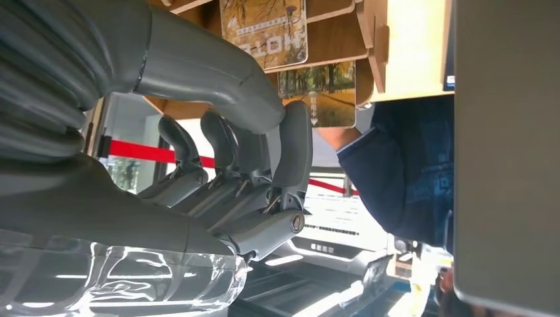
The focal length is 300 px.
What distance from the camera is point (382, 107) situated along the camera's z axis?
1.982 ft

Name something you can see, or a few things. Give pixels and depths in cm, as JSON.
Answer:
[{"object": "rack", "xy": [334, 37], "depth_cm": 14.5}]

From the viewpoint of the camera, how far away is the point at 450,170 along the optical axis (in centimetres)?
53.6

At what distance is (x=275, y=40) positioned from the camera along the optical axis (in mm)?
134

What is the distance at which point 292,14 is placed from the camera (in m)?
0.13
